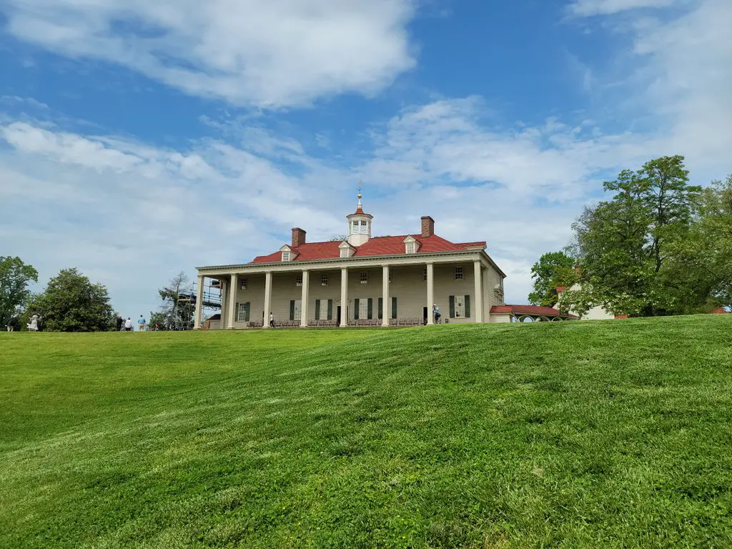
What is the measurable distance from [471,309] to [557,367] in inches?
1392

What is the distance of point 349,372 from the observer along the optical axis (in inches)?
425

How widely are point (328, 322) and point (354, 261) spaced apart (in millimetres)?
6443

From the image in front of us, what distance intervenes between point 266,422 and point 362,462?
2.65 meters

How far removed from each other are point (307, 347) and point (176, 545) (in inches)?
641

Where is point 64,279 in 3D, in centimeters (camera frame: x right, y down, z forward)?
(-3079, 55, 5262)

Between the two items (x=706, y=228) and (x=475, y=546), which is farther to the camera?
(x=706, y=228)

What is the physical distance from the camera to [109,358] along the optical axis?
2016 cm

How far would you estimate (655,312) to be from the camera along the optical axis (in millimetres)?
32312

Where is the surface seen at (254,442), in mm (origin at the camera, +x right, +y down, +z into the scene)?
(-1492, 2250, 6914)

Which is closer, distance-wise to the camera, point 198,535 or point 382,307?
point 198,535

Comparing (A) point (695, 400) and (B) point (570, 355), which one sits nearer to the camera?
(A) point (695, 400)

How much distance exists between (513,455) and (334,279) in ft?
143

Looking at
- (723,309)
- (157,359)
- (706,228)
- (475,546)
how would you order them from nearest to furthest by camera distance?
(475,546)
(157,359)
(706,228)
(723,309)

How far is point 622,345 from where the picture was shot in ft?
31.1

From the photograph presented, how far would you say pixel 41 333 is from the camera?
3234 cm

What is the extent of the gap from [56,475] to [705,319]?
13.1 m

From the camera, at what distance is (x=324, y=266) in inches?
1812

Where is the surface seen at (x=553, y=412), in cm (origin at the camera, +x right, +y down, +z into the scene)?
(230, 169, 632)

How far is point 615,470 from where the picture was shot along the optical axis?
15.5 ft

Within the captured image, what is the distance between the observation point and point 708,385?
22.0 feet

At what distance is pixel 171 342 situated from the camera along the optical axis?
25.3m

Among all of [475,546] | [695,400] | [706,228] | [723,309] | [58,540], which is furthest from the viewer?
[723,309]
